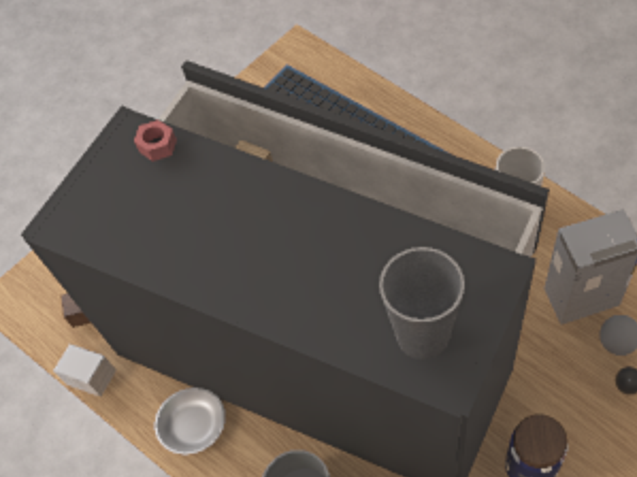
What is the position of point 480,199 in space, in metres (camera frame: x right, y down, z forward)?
(0.196, -0.048, 1.033)

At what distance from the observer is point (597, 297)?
3.824ft

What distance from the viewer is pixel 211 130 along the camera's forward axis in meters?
1.22

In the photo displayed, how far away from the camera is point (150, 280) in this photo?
0.96m

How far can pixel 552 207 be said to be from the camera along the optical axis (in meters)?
1.32

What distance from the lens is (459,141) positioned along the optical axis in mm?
1403

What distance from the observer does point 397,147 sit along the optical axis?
3.435ft

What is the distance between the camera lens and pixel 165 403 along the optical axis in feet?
3.96

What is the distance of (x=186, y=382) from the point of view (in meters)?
1.23

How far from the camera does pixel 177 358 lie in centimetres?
113.9

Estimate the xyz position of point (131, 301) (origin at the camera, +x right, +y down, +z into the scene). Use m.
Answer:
(-0.208, 0.072, 1.017)
